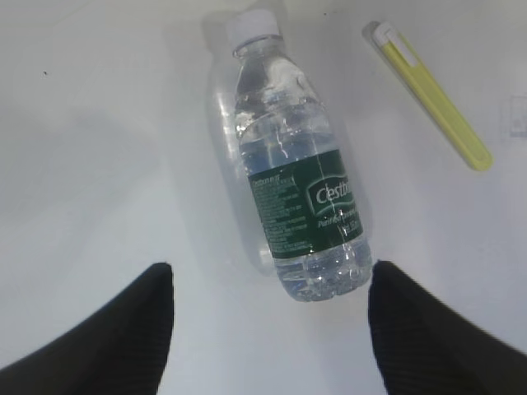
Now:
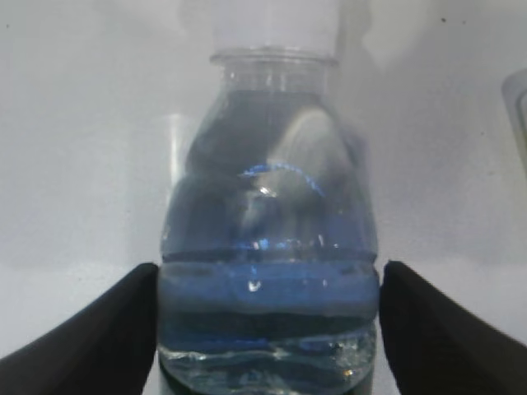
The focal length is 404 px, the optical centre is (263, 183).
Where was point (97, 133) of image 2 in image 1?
[186, 112]
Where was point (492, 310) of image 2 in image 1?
[399, 138]
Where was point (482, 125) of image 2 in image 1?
[358, 53]
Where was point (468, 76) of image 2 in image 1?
[343, 34]
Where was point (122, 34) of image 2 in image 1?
[185, 64]
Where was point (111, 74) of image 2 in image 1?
[185, 83]
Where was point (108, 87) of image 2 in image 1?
[185, 89]
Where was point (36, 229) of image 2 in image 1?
[170, 167]
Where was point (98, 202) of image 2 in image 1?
[195, 145]
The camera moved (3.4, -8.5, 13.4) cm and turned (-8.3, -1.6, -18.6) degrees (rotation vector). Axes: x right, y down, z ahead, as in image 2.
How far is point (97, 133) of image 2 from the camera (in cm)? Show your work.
Same point in image 1: (186, 112)
Lens distortion: small
With the camera's turn undone = (186, 112) rotated by (8.3, 1.6, 18.6) degrees = (232, 31)
Parallax in x = 232 - 97 = 135 px
Pixels from centre = 232 - 263 = -31 px
Depth = (focal length · move right - pixels from centre · move ahead) / parallax = (404 · 3.4 - (-31) · 13.4) / 135 = (1373.6 - (-415.4)) / 135 = 1789 / 135 = 13.3 cm
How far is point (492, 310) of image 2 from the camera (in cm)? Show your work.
Same point in image 1: (399, 138)
Lens distortion: small
With the camera's turn undone = (399, 138) rotated by (8.3, 1.6, 18.6) degrees = (431, 127)
Parallax in y = 127 - 310 = -183 px
Pixels from centre = 127 - 183 = -56 px
Depth = (focal length · move down - pixels from centre · move ahead) / parallax = (404 · (-8.5) - (-56) · 13.4) / (-183) = (-3434 - (-750.4)) / (-183) = -2683.6 / (-183) = 14.7 cm
